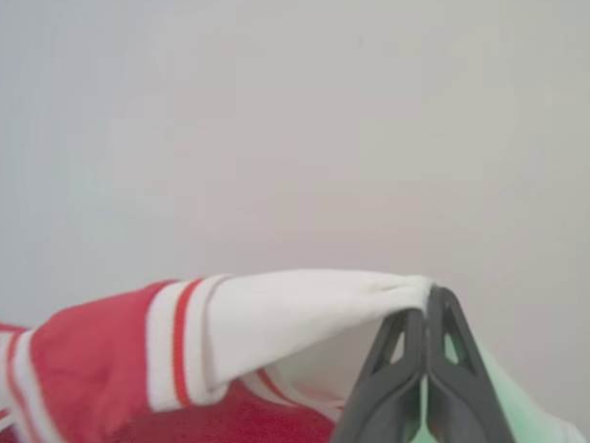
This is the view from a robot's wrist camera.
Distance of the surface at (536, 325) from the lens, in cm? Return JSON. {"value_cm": 33.8}
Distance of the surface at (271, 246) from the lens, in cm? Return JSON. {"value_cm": 42.8}
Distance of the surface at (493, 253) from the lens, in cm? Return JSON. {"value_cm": 33.3}
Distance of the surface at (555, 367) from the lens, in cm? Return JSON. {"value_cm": 34.4}
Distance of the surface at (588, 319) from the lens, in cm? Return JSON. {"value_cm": 31.6}
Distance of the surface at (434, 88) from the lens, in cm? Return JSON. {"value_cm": 34.5}
